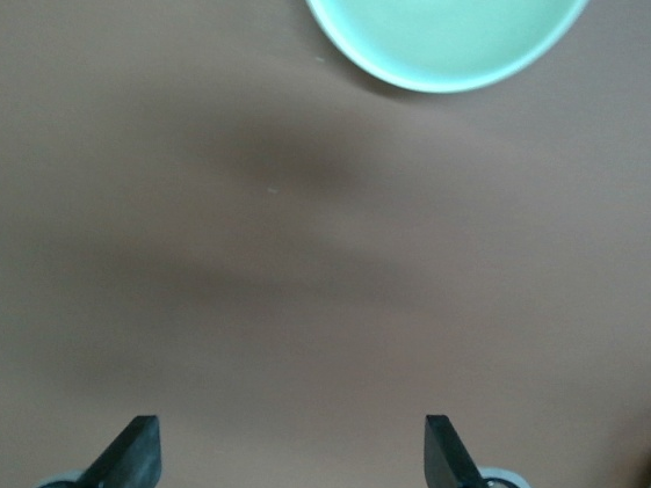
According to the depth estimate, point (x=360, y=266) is 31 cm from the camera.
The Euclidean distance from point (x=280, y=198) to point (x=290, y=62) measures 8 cm.
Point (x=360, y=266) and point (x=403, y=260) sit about 3 cm from each other.
